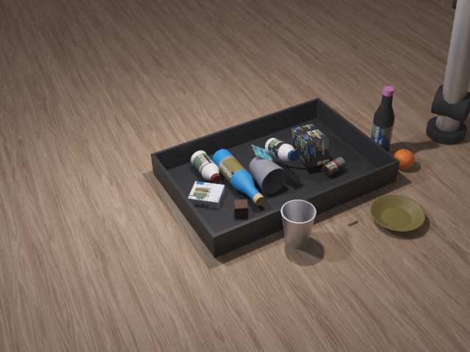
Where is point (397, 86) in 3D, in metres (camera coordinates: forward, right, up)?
(2.151, 0.588, 0.323)

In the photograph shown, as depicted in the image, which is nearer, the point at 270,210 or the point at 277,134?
the point at 270,210

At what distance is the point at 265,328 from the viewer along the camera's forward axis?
135.3 centimetres

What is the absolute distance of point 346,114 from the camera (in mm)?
2022

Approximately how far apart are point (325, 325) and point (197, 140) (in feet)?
2.32

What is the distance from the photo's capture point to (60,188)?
1.76 metres

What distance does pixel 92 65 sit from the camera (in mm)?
2330

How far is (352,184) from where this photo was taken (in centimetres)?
164.3

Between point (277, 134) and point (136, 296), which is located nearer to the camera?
point (136, 296)

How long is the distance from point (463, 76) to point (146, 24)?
1425mm

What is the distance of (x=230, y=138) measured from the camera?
73.24 inches

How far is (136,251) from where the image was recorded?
1.55m

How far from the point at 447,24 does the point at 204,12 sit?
106.0 cm

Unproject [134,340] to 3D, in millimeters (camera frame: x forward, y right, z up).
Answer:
(1336, -225, -370)

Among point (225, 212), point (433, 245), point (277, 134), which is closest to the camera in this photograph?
point (433, 245)

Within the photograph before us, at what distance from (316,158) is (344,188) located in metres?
0.16

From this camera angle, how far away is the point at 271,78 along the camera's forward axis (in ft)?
7.29
